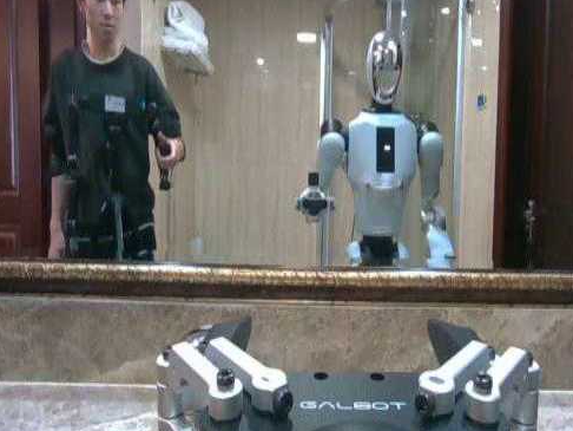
The spot at column 37, row 158 lies at roughly 6.5 ft from the camera.
The photo places the spot at column 572, row 358 at a depth of 2.2 ft.
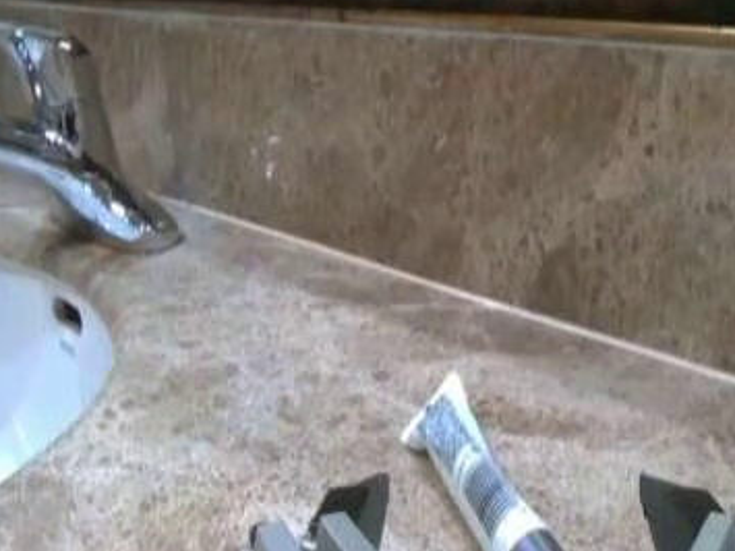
The spot at column 23, row 17 lies at roughly 2.7 ft from the camera.
The photo places the spot at column 398, row 545 at a depth of 0.8 ft.
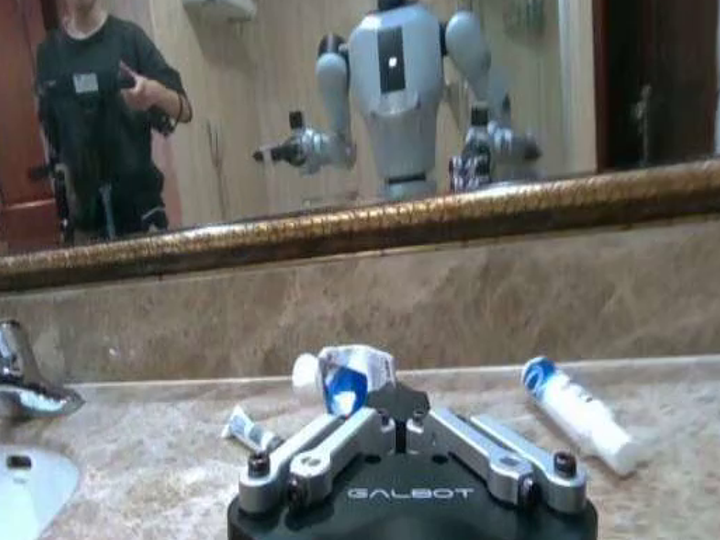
The spot at column 138, row 456 lies at roughly 1.9 ft from the camera.
The photo places the spot at column 469, row 62 at a depth of 4.2 ft.
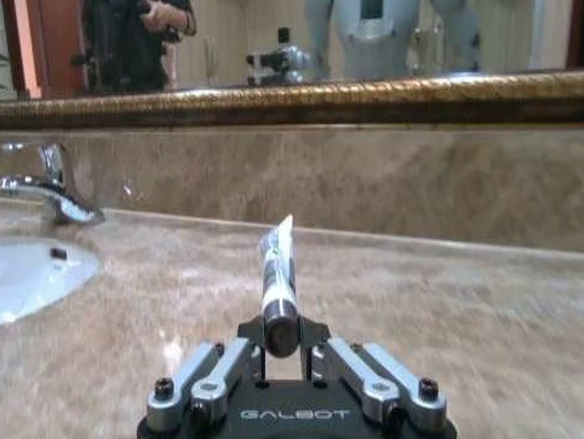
The spot at column 485, row 410 lies at roughly 1.0 ft from the camera.
The photo places the spot at column 99, row 397 at a depth of 1.1 ft.
